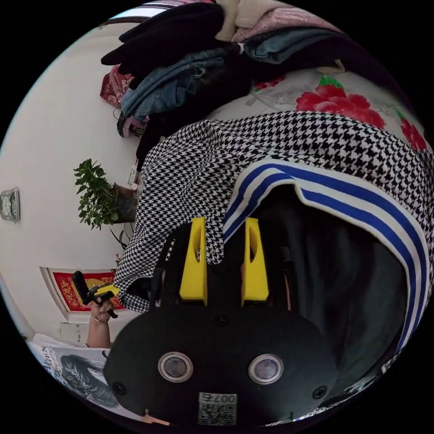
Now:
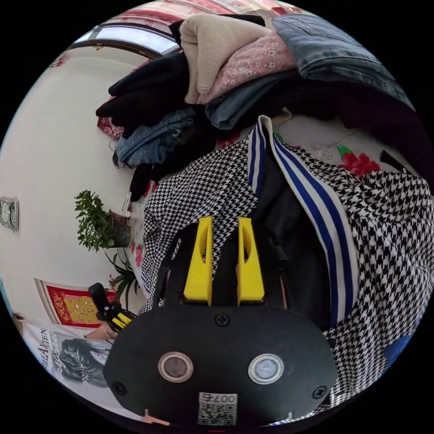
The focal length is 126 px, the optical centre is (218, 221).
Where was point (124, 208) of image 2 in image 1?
[130, 181]
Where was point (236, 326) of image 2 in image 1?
on the gripper
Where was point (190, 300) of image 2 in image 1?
on the gripper
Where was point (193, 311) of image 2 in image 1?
on the gripper
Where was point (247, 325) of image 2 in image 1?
on the gripper
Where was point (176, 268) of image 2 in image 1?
on the gripper
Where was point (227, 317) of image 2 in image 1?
on the gripper
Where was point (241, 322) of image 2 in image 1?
on the gripper
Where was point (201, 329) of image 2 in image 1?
on the gripper
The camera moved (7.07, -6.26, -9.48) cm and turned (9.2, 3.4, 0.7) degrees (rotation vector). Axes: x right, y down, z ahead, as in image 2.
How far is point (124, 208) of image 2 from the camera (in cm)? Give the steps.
In image 1: (130, 181)
Lens distortion: too large to triangulate
Estimated depth: about 92.0 cm
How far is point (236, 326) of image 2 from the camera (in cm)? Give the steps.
In image 1: it moves with the camera, so can't triangulate
Estimated depth: about 4.1 cm
